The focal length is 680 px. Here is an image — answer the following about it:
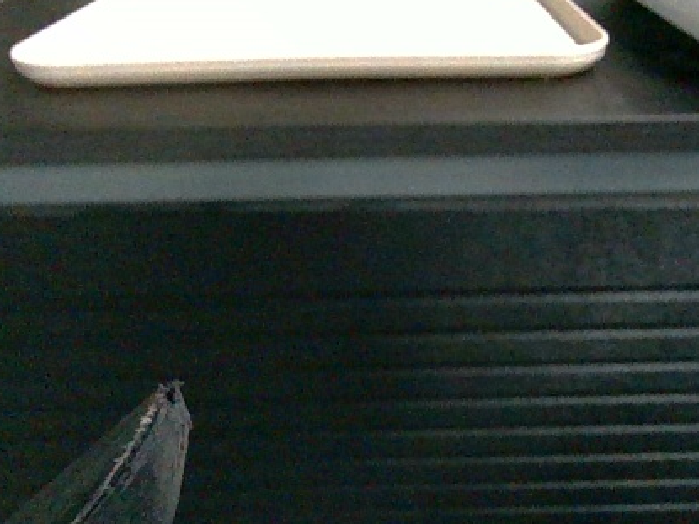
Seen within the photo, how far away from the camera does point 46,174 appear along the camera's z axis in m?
0.306

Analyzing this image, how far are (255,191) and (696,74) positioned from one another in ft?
0.706

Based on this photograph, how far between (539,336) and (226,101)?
185 millimetres

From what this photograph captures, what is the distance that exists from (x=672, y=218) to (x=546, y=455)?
14.8 cm

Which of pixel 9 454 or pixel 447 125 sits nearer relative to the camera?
pixel 447 125

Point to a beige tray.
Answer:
(314, 26)

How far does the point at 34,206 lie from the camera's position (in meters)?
0.313

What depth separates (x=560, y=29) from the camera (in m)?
0.397

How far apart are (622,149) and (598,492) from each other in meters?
0.204

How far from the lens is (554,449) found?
1.177 feet

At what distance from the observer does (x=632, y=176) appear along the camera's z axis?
285 mm

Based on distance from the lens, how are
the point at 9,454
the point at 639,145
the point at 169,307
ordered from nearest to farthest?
the point at 639,145 < the point at 169,307 < the point at 9,454

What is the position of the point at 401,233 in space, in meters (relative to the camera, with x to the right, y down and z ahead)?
(0.024, -0.013, 0.302)

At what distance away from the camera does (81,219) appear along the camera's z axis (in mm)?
313

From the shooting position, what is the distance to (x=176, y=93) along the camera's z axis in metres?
0.329

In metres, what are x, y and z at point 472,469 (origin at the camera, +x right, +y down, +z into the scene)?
(0.067, 0.113, 0.368)

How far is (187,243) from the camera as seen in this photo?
314 millimetres

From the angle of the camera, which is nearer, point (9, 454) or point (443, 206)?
point (443, 206)
